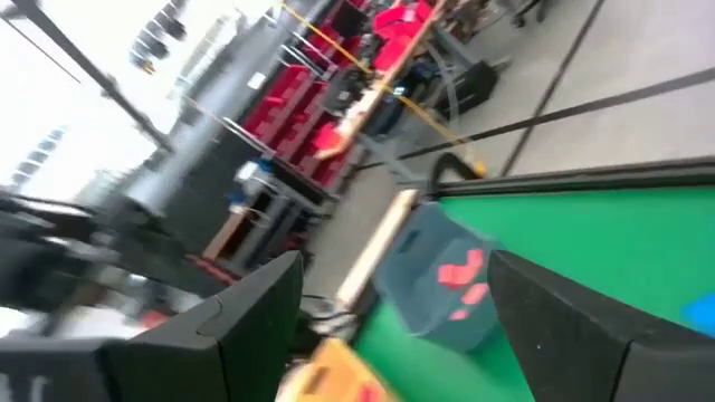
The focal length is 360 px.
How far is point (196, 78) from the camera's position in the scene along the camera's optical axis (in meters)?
3.805

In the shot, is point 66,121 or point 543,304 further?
point 66,121

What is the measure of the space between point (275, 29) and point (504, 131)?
2.946 metres

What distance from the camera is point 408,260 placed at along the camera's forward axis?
1.824 ft

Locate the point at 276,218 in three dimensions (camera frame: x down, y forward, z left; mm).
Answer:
(181, 3881, 884)

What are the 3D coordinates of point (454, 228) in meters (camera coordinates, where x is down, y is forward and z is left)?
(0.039, 0.523, -0.139)

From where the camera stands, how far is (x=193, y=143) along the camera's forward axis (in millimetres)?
3827

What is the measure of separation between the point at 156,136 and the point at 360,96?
7.647 feet

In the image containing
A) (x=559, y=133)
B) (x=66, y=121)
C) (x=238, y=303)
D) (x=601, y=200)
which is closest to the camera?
(x=238, y=303)

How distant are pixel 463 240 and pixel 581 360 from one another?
473 millimetres

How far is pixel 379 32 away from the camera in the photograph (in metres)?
2.730

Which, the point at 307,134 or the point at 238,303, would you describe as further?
the point at 307,134

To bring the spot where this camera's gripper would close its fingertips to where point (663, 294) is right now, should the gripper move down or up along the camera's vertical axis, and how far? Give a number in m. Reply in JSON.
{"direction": "down", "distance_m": 0.057}

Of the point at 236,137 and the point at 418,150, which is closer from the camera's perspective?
the point at 418,150

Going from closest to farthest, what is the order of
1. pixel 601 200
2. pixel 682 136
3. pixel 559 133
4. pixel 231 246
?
pixel 601 200 → pixel 682 136 → pixel 559 133 → pixel 231 246

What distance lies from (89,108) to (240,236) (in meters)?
1.772

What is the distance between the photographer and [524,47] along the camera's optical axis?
275.8 centimetres

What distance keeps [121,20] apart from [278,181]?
1.966 m

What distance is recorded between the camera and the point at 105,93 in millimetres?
2564

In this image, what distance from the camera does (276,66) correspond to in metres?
4.003

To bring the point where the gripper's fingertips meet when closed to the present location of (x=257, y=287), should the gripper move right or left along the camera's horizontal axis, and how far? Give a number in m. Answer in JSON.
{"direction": "left", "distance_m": 0.032}

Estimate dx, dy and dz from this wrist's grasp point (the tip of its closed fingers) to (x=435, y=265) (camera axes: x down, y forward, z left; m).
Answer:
(0.079, 0.443, -0.107)

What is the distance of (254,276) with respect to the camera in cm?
8.5

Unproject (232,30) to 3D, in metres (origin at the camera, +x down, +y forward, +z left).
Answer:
(-1.862, 3.899, 1.369)

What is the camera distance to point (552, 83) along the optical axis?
2147mm

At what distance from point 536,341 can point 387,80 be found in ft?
8.456

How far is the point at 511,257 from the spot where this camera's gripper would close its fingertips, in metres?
0.033
